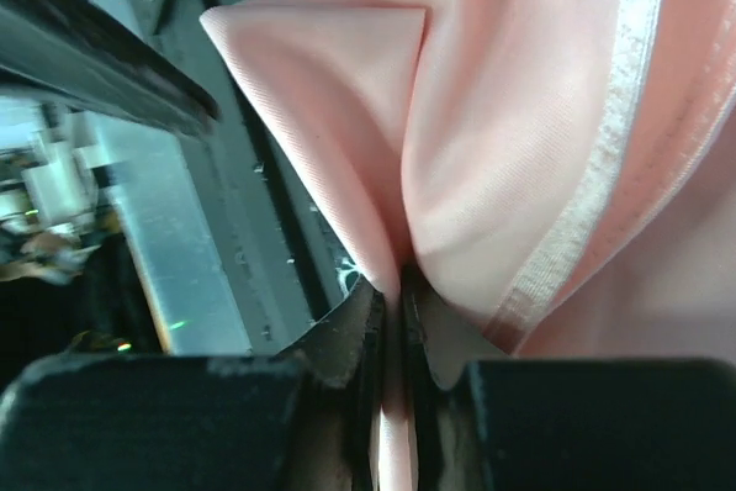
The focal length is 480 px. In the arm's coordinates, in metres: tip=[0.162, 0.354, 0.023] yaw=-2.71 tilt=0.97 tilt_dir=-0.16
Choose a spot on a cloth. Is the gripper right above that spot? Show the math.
Cloth: at (488, 115)
Where the gripper would land: (427, 256)
Error right in the picture: about 0.039 m
Error up in the picture: about 0.055 m
Picture right, in the arm's axes = (cos(yaw), sin(yaw)) = (cos(-2.71), sin(-2.71)) = (-0.908, -0.418)
Picture up, in the arm's axes = (-sin(yaw), cos(yaw)) = (0.418, -0.908)
Move = error right * picture right + error up * picture up = 0.039 * (-0.908, -0.418) + 0.055 * (0.418, -0.908) = (-0.012, -0.066) m
Target = tip + move = (0.162, 0.354) + (-0.012, -0.066) = (0.150, 0.288) m
Length of the move = sqrt((-0.012)^2 + (-0.066)^2) = 0.067 m
Lined up (within 0.02 m)? 0.067 >= 0.02, so no
